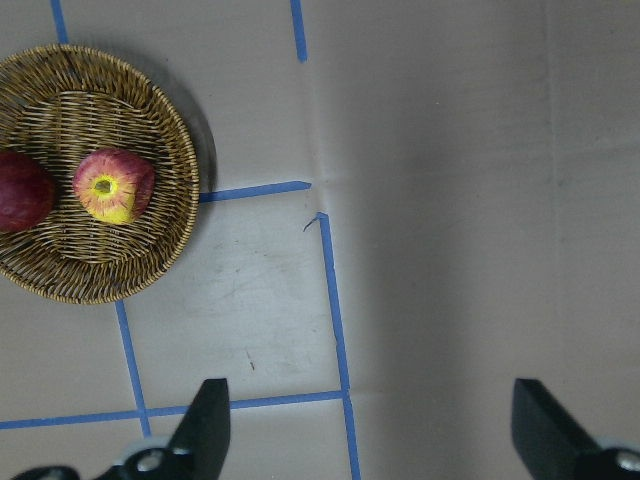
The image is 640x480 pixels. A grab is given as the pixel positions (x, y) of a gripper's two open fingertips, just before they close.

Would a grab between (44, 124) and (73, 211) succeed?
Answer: No

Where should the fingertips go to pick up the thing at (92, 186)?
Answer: [[106, 139], [131, 231]]

